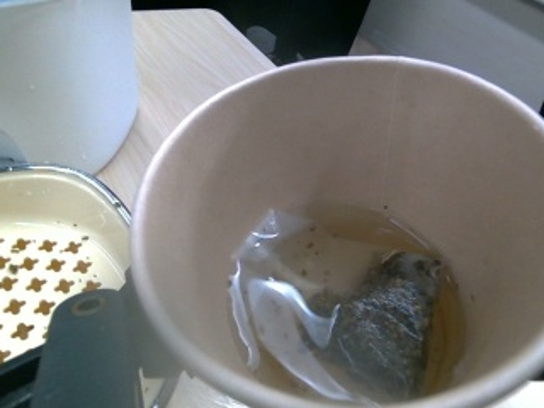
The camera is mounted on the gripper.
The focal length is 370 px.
camera range to the spot at <391, 148>: 0.123m
the paper cup at <364, 230> camera depth: 0.149m
range to the spot at <155, 36>: 0.550m
